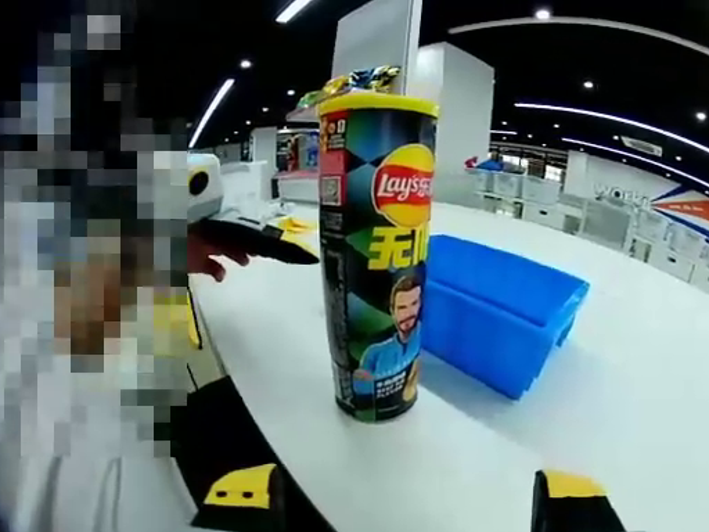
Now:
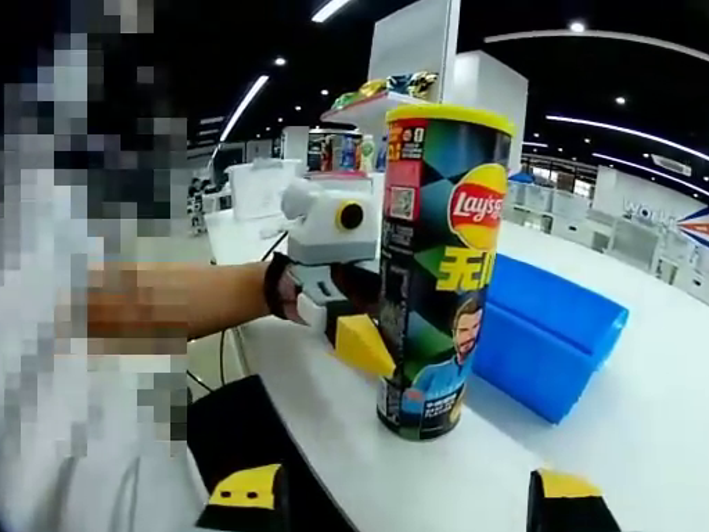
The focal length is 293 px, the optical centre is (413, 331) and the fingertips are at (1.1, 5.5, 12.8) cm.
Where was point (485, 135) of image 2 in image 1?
[409, 119]
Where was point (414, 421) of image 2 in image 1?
[368, 402]
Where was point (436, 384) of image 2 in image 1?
[383, 363]
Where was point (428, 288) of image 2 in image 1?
[361, 269]
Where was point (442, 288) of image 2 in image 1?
[374, 267]
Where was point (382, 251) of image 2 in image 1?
[321, 238]
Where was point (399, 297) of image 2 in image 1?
[337, 280]
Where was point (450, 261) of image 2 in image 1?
[379, 240]
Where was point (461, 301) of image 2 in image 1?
[395, 278]
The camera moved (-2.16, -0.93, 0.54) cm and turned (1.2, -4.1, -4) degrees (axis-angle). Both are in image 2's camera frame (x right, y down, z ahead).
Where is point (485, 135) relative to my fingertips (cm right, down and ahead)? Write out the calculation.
In image 1: (409, 119)
Lens distortion: too large to triangulate
Estimated depth ≈ 10.8 cm
Right of the camera ≈ 3.3 cm
Down from the camera ≈ -8.9 cm
From the fingertips = (right, down, depth) - fingertips = (3.3, -8.9, 10.8) - (1.1, 5.5, 12.8) = (2.2, -14.4, -2.0) cm
Between the fingers? no
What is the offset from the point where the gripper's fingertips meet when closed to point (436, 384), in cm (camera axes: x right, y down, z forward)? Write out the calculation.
In image 1: (383, 363)
Lens distortion: small
Without the rotation = (383, 363) rotated by (-1.2, 4.1, 4) degrees = (402, 368)
Disparity in x = 402 - 436 = -34 px
Pixels from centre = 402 - 413 = -11 px
Depth = (focal length · move right - pixels from centre · move ahead) / disparity = (293 · (-2.16) - (-11) · 0.54) / (-34) = (-632.88 - (-5.94)) / (-34) = -626.94 / (-34) = 18.4 cm
Right of the camera = (x - centre x) · depth / focal length = (436 - 413) · 18.4 / 293 = 1.4 cm
Down from the camera = (y - centre y) · depth / focal length = (384 - 331) · 18.4 / 293 = 3.3 cm
From the fingertips = (right, down, depth) - fingertips = (1.4, 3.3, 18.4) - (1.1, 5.5, 12.8) = (0.3, -2.2, 5.6) cm
Between the fingers? no
